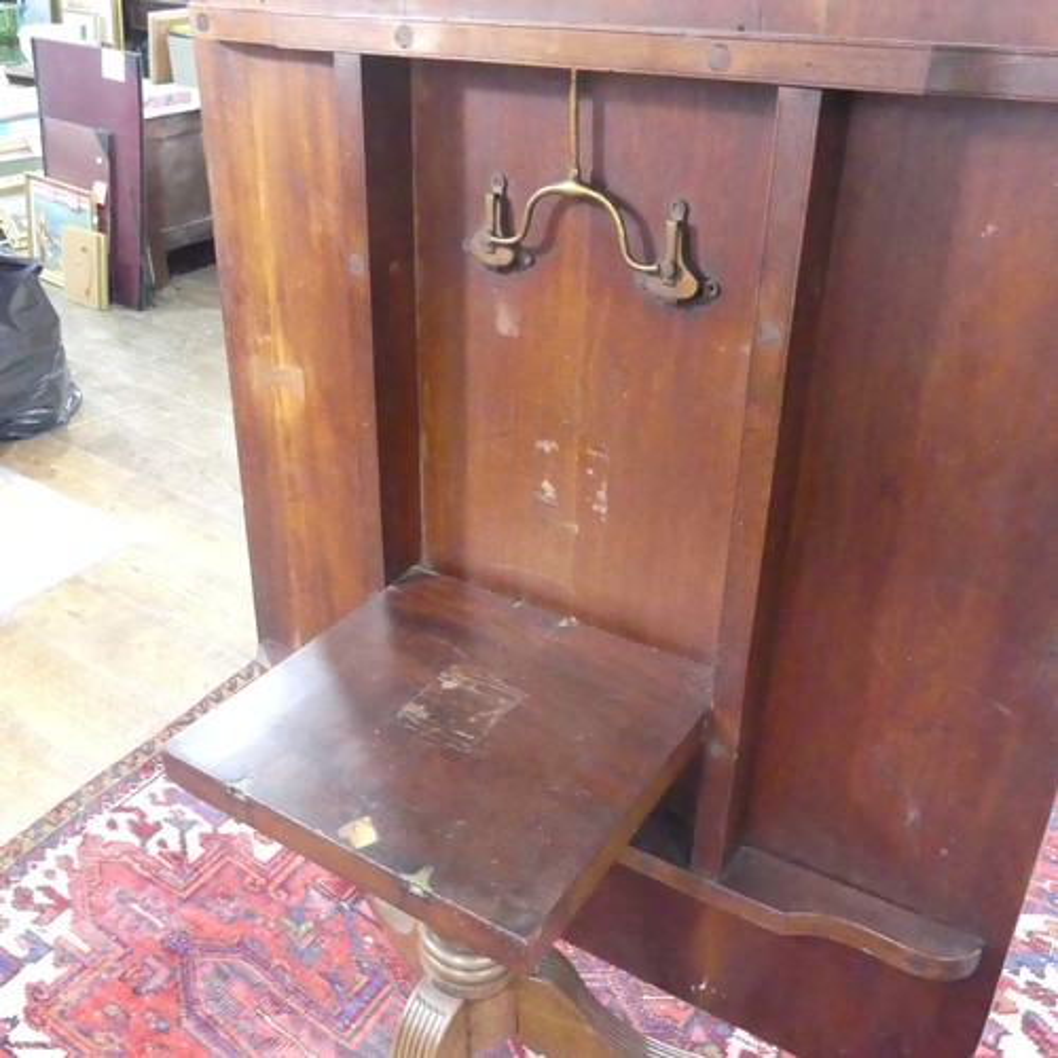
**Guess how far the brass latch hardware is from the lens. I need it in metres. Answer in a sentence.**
The z-distance from the camera to the brass latch hardware is 1.42 meters.

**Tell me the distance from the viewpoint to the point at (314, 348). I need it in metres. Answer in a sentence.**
From where the picture was taken, the point at (314, 348) is about 1.67 meters away.

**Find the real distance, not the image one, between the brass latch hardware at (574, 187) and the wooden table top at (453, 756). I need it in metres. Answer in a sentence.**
The brass latch hardware at (574, 187) and the wooden table top at (453, 756) sit about 0.47 meters from each other.

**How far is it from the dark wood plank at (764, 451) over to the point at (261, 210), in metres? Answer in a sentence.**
From the dark wood plank at (764, 451) to the point at (261, 210) it is 0.56 meters.

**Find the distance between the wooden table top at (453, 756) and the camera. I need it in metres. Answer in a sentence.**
The camera sees the wooden table top at (453, 756) at a depth of 1.45 meters.

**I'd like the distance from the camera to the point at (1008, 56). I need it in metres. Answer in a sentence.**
Measured from the camera, the point at (1008, 56) is 1.20 meters away.

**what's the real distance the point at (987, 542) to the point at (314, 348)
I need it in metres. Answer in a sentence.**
Taking depth into account, the point at (987, 542) and the point at (314, 348) are 0.66 meters apart.

